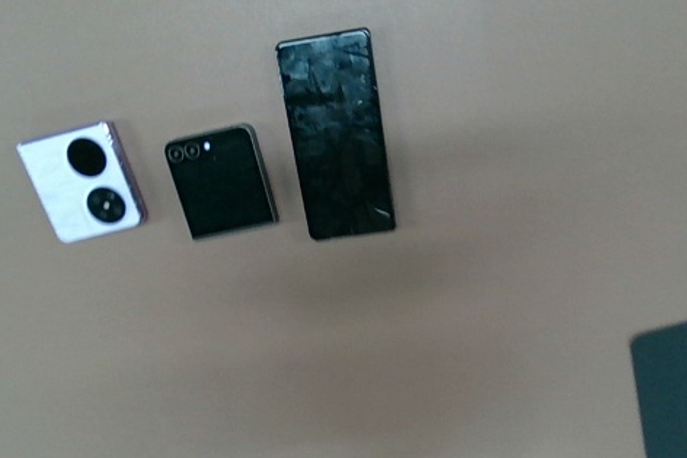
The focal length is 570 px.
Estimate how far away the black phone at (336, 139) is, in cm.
43.5
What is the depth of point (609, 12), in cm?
40.9
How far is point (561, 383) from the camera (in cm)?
52.7
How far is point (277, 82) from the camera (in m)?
0.434
